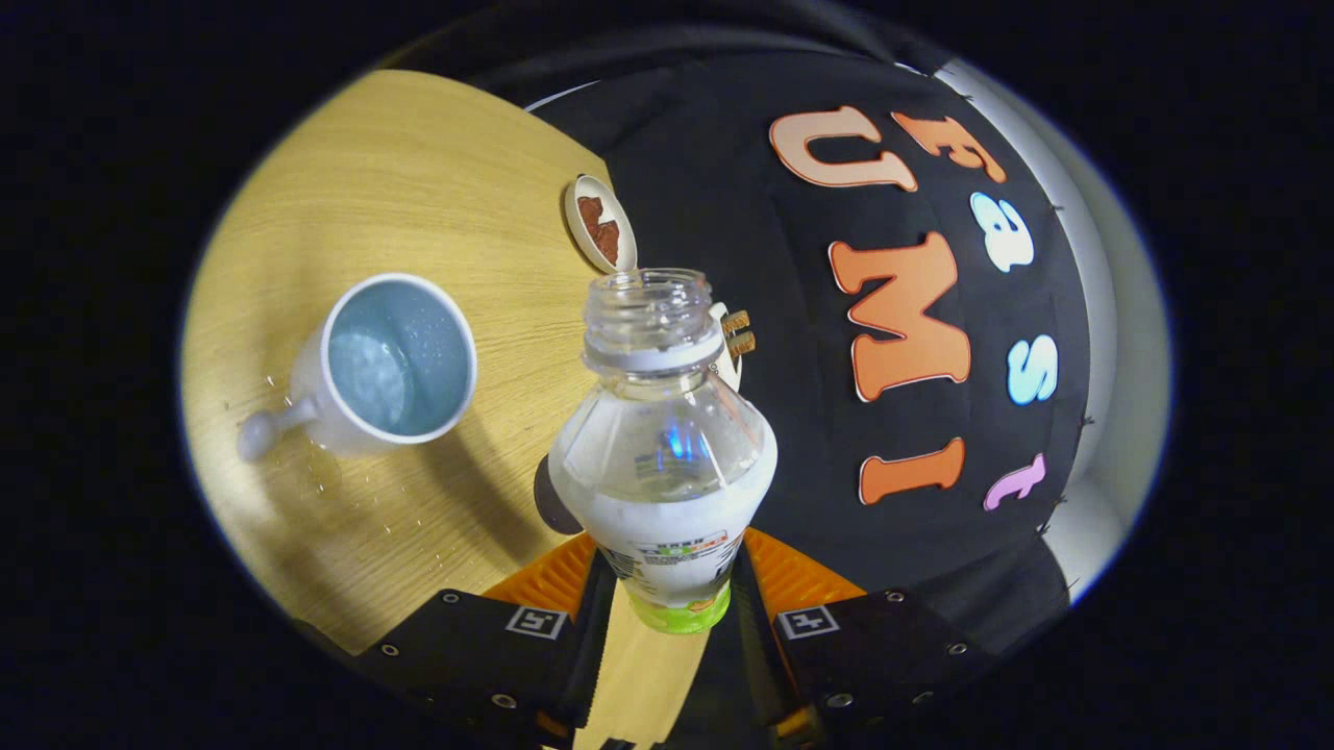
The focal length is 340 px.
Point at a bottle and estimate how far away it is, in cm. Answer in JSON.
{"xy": [662, 459], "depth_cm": 7.8}
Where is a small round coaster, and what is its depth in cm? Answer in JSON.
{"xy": [602, 225], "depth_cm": 51.1}
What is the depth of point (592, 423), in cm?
8.5
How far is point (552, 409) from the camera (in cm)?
35.4
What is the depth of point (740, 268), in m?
0.636
